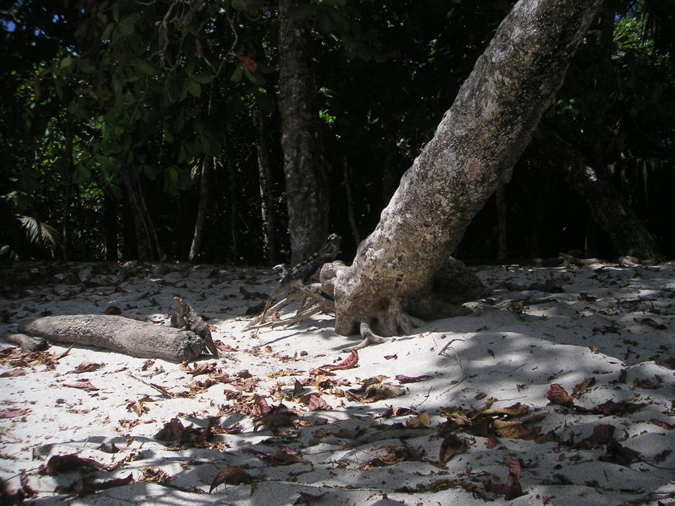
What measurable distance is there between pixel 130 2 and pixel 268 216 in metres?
4.38

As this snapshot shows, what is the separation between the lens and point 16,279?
280 inches

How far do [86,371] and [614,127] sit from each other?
8.11 metres

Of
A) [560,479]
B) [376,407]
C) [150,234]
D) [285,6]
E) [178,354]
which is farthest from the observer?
[150,234]

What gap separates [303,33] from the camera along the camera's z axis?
584 cm

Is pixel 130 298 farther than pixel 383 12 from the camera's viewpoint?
No

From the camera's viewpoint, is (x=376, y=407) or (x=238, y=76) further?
(x=238, y=76)

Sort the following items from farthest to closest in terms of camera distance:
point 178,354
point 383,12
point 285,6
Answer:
point 383,12, point 285,6, point 178,354

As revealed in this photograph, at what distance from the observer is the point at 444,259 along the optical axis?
4133 mm

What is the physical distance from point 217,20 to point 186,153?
210 cm

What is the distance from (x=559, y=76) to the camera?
3285 millimetres

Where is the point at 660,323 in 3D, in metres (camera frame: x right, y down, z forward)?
(2.09, 0.46, 3.91)

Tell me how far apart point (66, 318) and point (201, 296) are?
182 cm

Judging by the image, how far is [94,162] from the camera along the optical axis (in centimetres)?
498

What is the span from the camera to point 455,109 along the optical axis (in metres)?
3.60

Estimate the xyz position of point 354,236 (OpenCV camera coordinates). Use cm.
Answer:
(27, -26, 927)

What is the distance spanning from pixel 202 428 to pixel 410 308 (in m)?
1.96

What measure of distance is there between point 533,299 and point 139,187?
576 centimetres

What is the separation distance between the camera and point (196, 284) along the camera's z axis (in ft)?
22.1

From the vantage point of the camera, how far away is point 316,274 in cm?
535

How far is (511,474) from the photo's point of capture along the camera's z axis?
228 cm

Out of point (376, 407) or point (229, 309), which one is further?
point (229, 309)

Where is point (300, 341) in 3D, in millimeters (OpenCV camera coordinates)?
(-289, 688, 4691)
